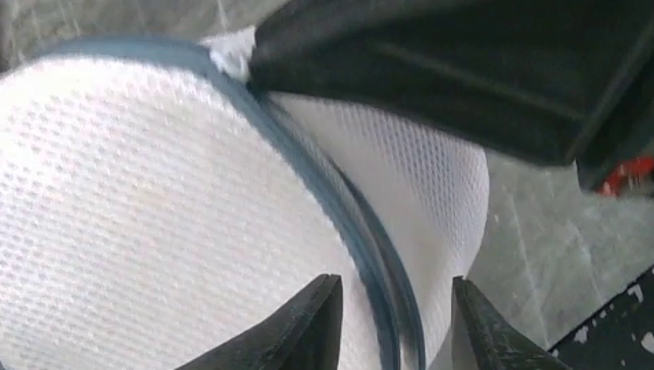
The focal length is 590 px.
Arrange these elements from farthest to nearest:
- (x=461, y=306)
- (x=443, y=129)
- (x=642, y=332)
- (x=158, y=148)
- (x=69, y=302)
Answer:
1. (x=642, y=332)
2. (x=69, y=302)
3. (x=158, y=148)
4. (x=443, y=129)
5. (x=461, y=306)

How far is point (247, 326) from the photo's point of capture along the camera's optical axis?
188 mm

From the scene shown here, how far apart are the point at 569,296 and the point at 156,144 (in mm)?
255

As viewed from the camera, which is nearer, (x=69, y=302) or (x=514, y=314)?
(x=69, y=302)

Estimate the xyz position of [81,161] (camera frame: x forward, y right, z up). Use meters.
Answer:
(0.173, -0.065, 0.006)

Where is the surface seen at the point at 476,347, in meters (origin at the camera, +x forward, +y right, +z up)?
(0.095, 0.025, -0.027)

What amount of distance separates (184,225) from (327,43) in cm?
7.2

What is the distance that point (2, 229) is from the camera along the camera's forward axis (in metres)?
0.19

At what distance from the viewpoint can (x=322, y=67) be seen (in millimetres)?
137

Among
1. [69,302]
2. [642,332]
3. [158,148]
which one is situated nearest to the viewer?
[158,148]

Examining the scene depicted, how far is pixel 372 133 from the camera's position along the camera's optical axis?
17.4 cm

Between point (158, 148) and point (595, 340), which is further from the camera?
point (595, 340)

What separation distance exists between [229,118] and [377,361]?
0.269 ft

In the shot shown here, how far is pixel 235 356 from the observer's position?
94 millimetres

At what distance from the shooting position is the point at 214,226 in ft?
0.56

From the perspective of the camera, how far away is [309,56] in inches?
5.26

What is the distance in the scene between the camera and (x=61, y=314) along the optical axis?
0.660ft

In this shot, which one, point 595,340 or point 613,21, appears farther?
point 595,340

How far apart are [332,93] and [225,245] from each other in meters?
0.06

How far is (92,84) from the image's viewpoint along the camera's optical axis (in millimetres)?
162

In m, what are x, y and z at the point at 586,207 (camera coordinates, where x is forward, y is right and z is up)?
(0.324, 0.150, -0.013)

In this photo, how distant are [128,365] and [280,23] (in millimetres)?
128

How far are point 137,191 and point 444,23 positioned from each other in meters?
0.10
